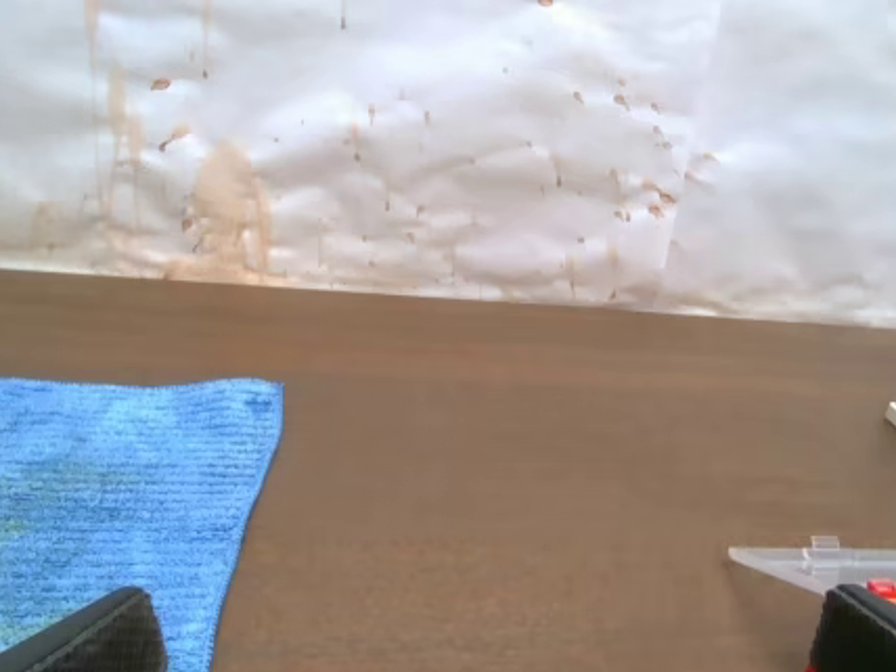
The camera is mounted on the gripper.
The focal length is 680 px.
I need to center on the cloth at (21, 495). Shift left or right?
left
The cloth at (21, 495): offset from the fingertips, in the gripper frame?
left by 24.1 cm, down by 13.0 cm, forward by 19.3 cm
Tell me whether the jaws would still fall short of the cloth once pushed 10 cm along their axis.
yes
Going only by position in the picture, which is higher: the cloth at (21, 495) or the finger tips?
the cloth at (21, 495)
